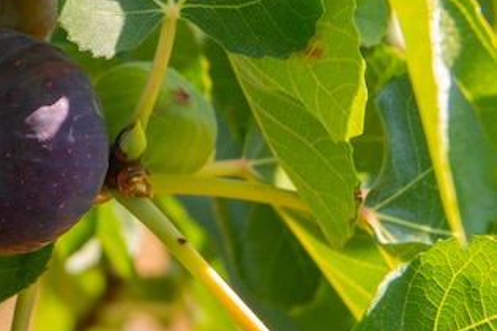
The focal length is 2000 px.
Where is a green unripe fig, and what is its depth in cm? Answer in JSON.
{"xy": [166, 120], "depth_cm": 48.0}
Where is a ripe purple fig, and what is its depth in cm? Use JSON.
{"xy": [3, 142], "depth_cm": 43.1}
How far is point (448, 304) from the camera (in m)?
0.45
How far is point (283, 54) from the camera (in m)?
0.47
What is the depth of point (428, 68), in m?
0.39
